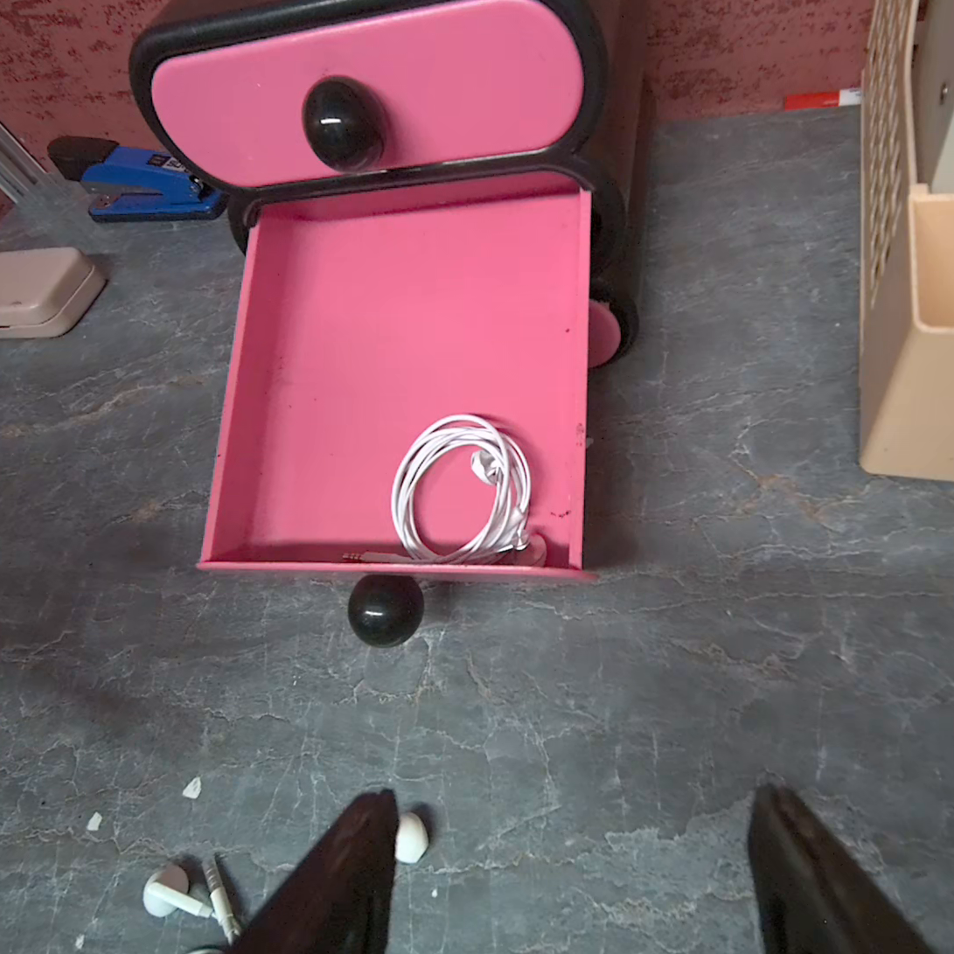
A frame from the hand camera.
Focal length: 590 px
Can I get the width of the black knob at <339, 110>?
A) 2 inches B) 5 inches C) 12 inches D) 1 inch
Answer:
D
How far apart are the black knob at <339, 110> and the top drawer at <462, 70> in real space, point to point?
A) 1 inch B) 2 inches
Answer:
B
